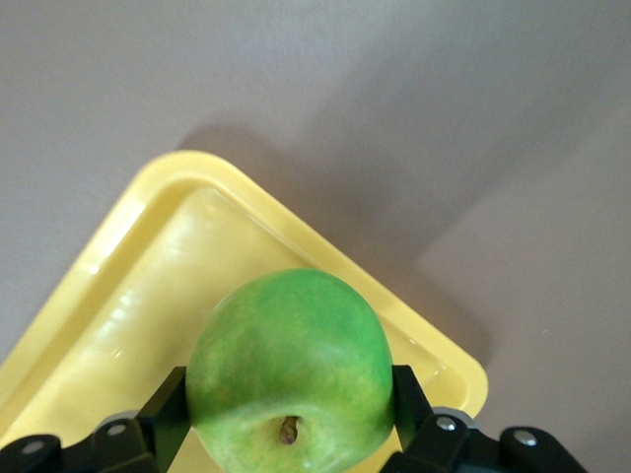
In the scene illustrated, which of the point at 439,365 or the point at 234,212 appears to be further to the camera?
the point at 439,365

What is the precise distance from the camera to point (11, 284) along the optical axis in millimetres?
247

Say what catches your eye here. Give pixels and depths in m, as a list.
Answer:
- green apple [288,371]: 0.122 m

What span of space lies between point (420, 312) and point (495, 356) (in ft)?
0.236

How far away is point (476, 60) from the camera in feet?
0.693

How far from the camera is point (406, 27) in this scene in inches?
8.04

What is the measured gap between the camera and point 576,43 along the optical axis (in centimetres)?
21.0

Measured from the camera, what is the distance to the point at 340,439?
5.07 inches

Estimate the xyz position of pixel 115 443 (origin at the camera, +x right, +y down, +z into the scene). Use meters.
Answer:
(-0.054, 0.055, 0.101)

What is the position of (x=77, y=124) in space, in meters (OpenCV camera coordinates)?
(-0.136, -0.064, 0.214)

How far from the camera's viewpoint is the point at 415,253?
0.822ft

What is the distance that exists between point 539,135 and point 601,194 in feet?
0.200

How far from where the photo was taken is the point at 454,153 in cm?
22.9

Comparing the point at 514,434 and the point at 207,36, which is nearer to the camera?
the point at 514,434

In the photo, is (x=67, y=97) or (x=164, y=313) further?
(x=164, y=313)

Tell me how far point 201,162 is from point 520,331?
0.246 metres

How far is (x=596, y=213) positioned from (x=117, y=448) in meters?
0.286

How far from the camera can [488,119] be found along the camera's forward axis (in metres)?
0.223
